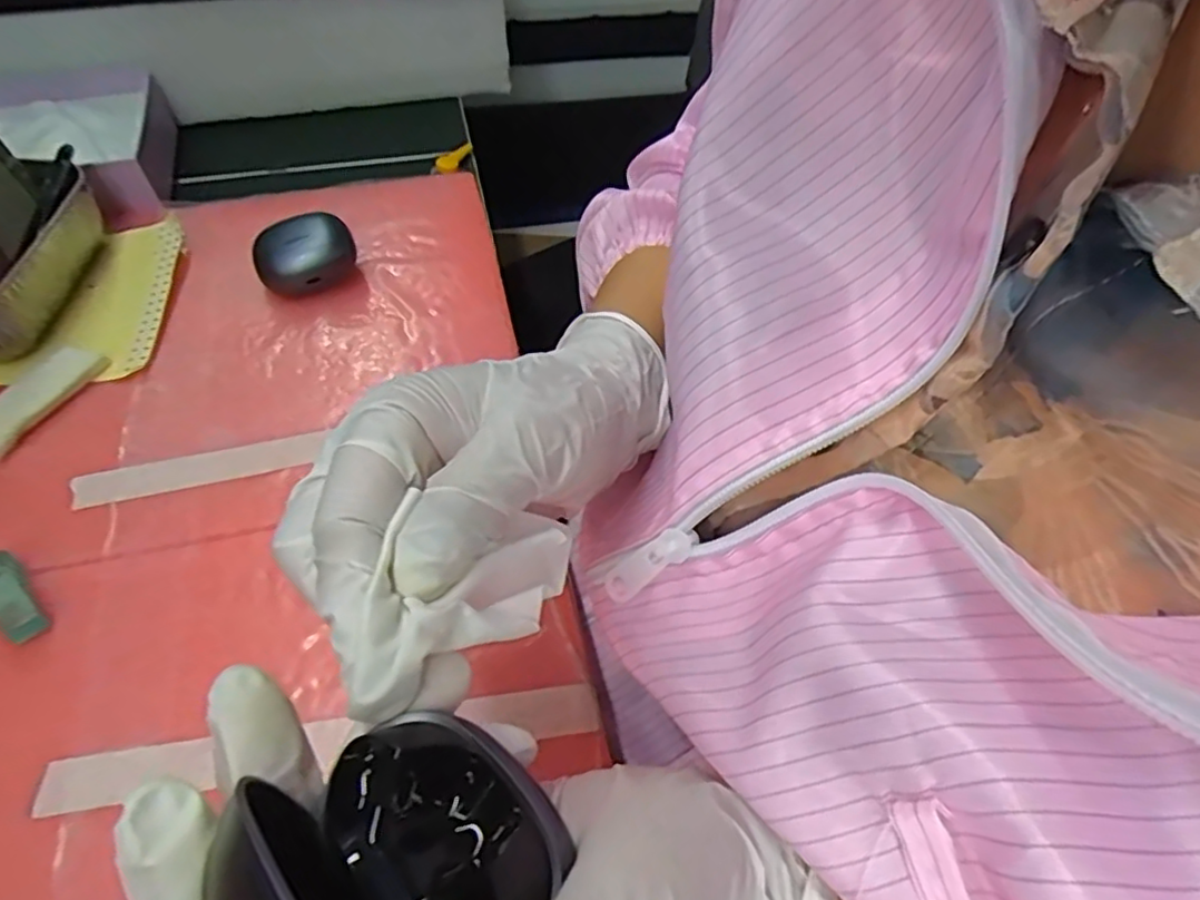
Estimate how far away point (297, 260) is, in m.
0.39
